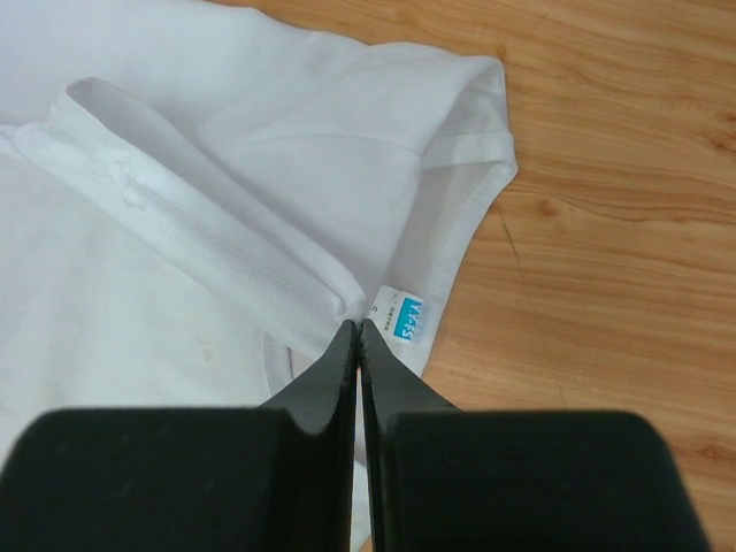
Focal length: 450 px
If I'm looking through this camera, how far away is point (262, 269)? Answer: approx. 17.5 centimeters
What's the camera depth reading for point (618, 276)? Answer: approx. 23.2 centimeters
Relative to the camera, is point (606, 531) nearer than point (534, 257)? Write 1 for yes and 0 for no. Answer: 1
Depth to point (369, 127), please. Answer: approx. 21.1 centimeters
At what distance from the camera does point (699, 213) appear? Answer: approx. 23.1 centimeters
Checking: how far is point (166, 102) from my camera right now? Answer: approx. 22.3 centimeters
